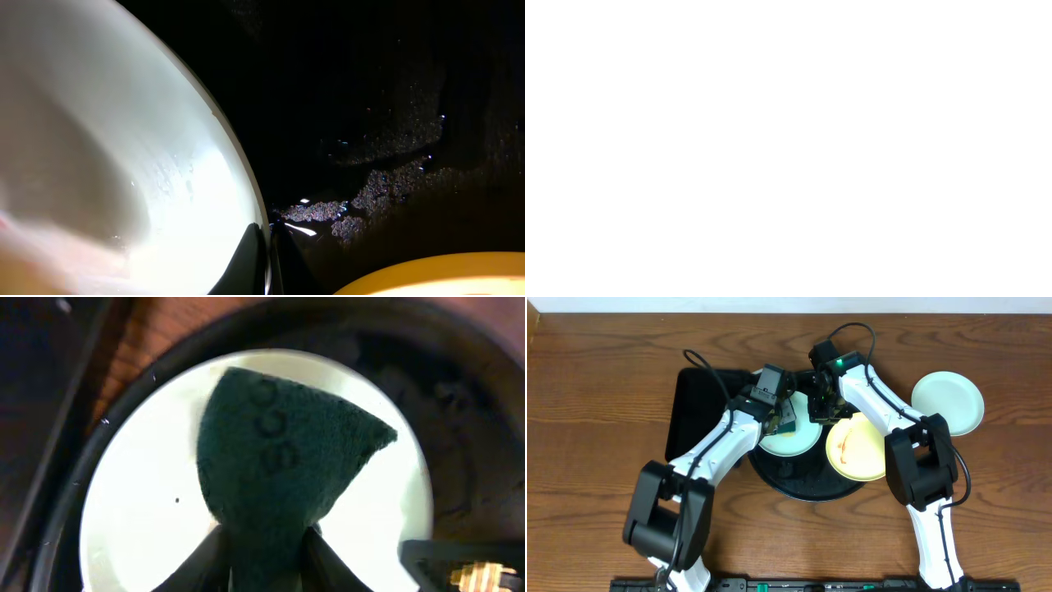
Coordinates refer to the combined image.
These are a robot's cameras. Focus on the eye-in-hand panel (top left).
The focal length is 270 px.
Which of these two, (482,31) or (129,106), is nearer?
(482,31)

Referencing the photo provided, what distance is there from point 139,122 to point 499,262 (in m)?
0.14

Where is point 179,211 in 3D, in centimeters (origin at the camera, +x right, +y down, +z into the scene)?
(-3.2, 2.5, 10.5)

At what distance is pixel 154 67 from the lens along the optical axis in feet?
0.28

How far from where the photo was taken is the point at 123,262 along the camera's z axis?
11.9cm

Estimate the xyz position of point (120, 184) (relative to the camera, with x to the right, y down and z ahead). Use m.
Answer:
(-0.057, 0.015, 0.106)

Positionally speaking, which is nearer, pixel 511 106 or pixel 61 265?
pixel 511 106

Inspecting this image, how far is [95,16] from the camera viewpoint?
3.08 inches

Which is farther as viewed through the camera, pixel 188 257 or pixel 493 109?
pixel 188 257

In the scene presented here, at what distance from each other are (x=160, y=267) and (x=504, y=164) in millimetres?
132

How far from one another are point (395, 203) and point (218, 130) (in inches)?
2.59

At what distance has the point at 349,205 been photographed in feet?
0.32

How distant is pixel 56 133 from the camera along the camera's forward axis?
0.10m

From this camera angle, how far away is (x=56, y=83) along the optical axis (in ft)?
0.30

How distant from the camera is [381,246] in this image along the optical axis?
10.1cm

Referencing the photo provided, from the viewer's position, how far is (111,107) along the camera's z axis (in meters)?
0.09

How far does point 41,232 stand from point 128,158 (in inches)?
2.56
